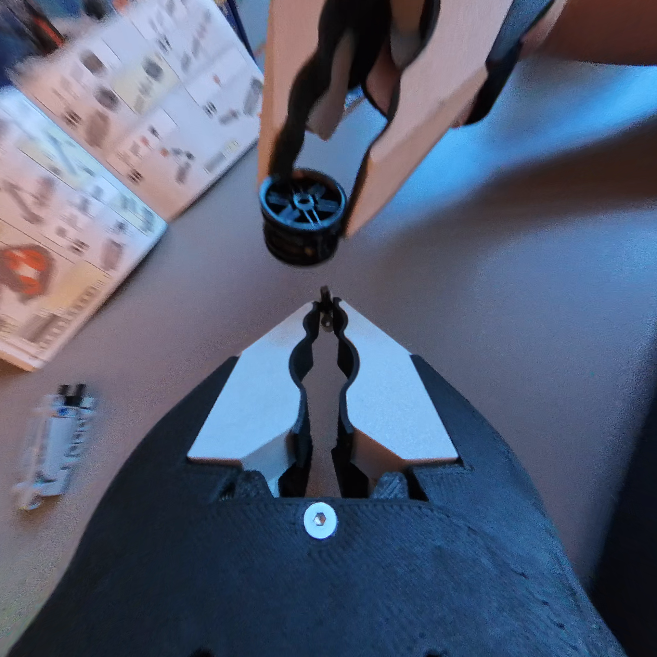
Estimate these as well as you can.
### Determine the distance from the spot at pixel x=483, y=4 to the spot at pixel x=415, y=87. (Unit: inches) Round it. Just the number.
1

### Determine the distance from the spot at pixel x=519, y=141 to the spot at pixel x=591, y=121. (Unit: inches) Round it. Just the number.
2

### Determine the distance from the spot at pixel x=66, y=586 to the spot at pixel x=621, y=406. (Unit: inches) Round it. Just the number.
8

